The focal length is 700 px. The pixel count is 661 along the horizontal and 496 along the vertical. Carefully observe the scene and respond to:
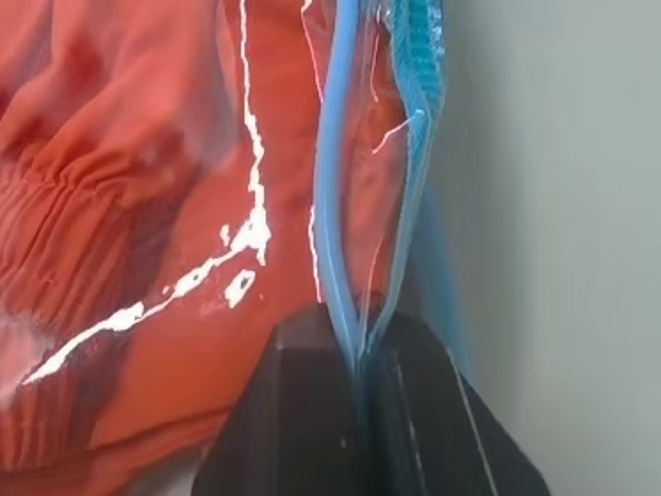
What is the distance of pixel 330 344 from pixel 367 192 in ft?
0.08

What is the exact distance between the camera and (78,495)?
112mm

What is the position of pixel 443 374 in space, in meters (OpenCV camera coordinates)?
(0.012, 0.013, 0.074)

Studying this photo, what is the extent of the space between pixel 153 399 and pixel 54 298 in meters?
0.02

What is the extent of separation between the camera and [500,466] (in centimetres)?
6.5

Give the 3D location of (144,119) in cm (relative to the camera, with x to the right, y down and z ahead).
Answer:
(-3.1, -2.2, 11.8)

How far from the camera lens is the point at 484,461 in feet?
0.21

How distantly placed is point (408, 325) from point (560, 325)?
0.06 metres

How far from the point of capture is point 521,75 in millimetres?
148

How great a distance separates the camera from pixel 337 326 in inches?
3.17

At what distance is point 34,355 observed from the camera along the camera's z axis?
0.11m

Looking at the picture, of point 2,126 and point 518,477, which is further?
point 2,126

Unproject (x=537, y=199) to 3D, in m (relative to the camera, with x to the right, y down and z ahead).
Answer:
(0.041, -0.010, 0.141)

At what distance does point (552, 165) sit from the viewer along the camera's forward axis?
5.60 inches

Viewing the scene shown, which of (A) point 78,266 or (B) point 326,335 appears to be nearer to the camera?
(B) point 326,335

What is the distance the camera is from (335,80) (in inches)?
3.90

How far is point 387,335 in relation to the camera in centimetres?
7.9

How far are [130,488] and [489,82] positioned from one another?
10.6 centimetres

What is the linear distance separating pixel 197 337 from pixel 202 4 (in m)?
0.06

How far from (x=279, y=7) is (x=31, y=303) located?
0.209ft

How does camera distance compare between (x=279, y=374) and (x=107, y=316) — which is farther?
(x=107, y=316)
